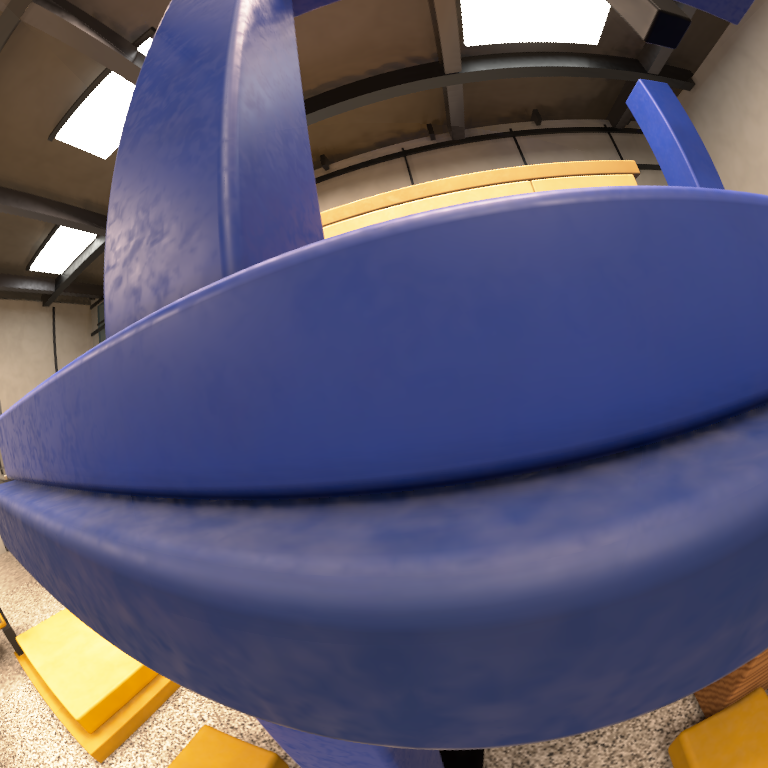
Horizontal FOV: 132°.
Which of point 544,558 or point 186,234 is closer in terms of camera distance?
point 544,558

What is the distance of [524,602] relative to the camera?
114mm

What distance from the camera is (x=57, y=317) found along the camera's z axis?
4.242 m

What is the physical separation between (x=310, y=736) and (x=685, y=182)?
281.8 cm

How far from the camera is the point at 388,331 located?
21.6cm

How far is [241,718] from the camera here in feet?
3.236

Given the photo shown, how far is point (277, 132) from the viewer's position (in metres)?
0.414

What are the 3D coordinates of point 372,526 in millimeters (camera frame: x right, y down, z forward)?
(-7, 87, 190)

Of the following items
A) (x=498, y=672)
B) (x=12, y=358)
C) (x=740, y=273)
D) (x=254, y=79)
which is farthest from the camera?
(x=12, y=358)

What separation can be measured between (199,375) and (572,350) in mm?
288

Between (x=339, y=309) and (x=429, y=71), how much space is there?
345.9cm

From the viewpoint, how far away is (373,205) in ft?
4.260

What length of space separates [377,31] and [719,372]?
11.454 ft

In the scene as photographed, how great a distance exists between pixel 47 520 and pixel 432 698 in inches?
18.76

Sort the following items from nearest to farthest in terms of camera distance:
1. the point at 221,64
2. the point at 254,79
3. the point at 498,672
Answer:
1. the point at 498,672
2. the point at 221,64
3. the point at 254,79

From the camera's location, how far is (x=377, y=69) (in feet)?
7.406

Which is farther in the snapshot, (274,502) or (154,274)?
(154,274)

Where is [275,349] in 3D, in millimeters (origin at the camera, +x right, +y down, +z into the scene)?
(-80, -25, 236)

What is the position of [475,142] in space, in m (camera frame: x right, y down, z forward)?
(1.114, -2.940, 3.205)

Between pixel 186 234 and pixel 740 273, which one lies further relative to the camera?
pixel 186 234

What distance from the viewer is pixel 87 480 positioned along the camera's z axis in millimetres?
331

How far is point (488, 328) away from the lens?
201mm

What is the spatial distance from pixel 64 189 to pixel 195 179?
4.641 metres
